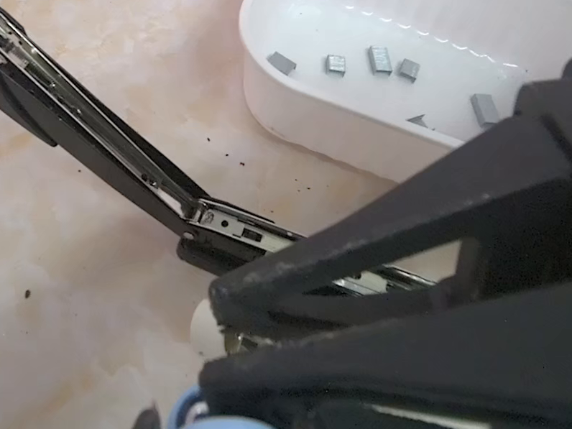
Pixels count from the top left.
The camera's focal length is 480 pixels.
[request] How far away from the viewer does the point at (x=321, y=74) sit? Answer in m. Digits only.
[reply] 0.349
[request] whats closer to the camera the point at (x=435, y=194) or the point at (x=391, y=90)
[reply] point at (x=435, y=194)
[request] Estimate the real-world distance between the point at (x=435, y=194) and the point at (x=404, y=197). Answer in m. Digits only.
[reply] 0.006
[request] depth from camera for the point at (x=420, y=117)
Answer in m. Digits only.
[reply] 0.349
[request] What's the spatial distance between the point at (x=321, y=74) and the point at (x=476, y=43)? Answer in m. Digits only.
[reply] 0.129
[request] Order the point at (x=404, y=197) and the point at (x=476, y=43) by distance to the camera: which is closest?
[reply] point at (x=404, y=197)
